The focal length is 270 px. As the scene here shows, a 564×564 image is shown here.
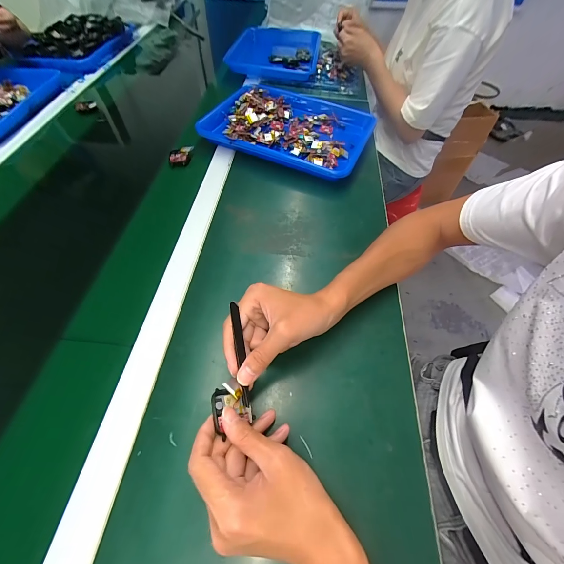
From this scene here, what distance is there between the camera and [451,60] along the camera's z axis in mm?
592

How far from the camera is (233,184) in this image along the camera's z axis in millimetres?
505

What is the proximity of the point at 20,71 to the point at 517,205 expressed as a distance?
3.614 feet

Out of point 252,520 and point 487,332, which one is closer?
point 252,520

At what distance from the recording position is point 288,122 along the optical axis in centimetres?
59.9

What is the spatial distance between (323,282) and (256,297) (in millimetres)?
138

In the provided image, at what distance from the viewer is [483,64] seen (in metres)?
0.638

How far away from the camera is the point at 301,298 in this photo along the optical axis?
0.299 m

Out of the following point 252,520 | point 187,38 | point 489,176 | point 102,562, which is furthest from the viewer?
point 489,176

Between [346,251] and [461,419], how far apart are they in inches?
11.67

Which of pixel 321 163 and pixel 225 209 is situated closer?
pixel 225 209

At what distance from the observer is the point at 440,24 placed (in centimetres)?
58.3

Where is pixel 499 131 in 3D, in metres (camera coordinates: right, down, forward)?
(1.549, -1.070, 1.936)

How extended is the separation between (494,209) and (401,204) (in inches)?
30.13

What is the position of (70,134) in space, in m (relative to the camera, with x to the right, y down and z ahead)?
(-1.602, -1.111, 2.057)

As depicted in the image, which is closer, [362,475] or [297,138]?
[362,475]

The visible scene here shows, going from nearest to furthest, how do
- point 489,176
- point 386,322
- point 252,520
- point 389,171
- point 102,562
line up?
point 252,520 < point 102,562 < point 386,322 < point 389,171 < point 489,176

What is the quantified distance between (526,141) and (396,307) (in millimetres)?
2473

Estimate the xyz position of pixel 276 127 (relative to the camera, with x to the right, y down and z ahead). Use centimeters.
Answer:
(-1.1, -32.1, 56.6)

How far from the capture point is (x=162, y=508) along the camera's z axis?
254 millimetres

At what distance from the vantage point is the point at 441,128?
777 mm

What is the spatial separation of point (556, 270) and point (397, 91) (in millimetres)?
802

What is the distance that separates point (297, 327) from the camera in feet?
0.887
